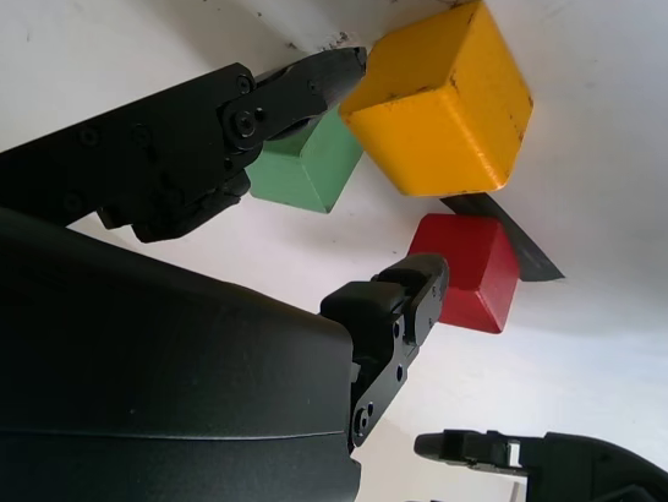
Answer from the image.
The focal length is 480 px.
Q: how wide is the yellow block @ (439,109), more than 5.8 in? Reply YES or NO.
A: NO
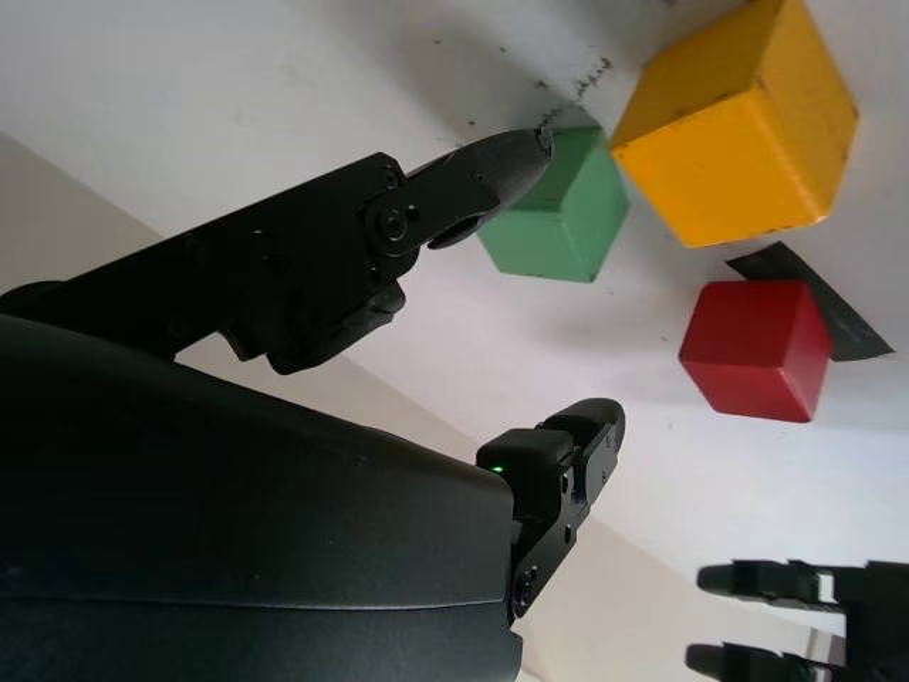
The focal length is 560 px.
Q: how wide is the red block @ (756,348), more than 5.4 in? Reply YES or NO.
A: NO
